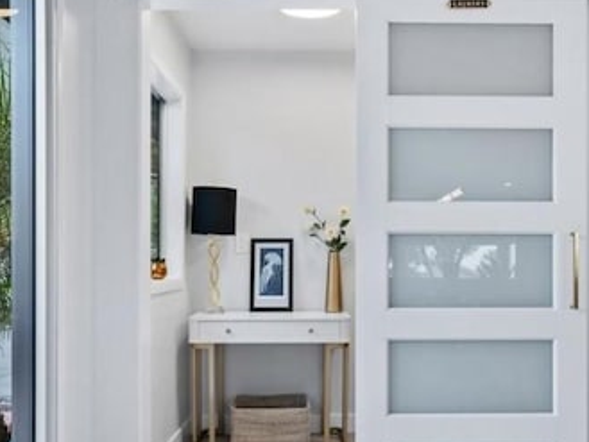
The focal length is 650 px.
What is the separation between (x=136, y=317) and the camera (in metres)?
2.41

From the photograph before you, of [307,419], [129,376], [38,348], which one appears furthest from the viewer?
[307,419]

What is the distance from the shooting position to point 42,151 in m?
2.06

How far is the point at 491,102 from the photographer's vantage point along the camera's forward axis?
93.1 inches

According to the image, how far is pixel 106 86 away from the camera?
2443mm

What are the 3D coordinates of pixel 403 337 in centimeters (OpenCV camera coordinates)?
(40, 42, 233)

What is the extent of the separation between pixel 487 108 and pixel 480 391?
1032 mm

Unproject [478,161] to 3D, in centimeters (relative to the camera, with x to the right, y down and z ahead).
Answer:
(68, -21, 238)

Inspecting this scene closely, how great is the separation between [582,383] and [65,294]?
182cm

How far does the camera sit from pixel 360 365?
7.62ft

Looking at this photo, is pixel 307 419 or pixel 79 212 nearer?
pixel 79 212

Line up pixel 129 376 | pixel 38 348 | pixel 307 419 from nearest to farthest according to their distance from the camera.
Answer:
pixel 38 348 → pixel 129 376 → pixel 307 419

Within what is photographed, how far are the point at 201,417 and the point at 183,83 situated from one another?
2.01 metres

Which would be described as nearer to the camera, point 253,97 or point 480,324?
point 480,324

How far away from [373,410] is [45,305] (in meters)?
1.17

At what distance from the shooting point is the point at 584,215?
231 centimetres

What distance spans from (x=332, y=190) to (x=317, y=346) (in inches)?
38.6

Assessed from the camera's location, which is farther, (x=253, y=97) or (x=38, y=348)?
(x=253, y=97)

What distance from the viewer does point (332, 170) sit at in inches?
161

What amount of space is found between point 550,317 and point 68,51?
189cm

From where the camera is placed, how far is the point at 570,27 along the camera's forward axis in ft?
7.72

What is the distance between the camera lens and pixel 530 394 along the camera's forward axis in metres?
2.32

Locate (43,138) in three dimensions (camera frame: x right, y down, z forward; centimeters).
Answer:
(-77, -25, 206)
